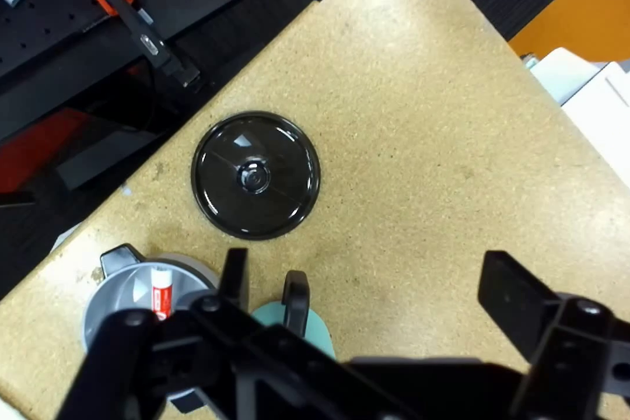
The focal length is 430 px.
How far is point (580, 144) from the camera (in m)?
0.408
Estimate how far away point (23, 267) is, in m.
1.205
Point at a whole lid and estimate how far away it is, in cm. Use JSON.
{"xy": [282, 199], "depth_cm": 40.9}
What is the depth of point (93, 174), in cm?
109.3
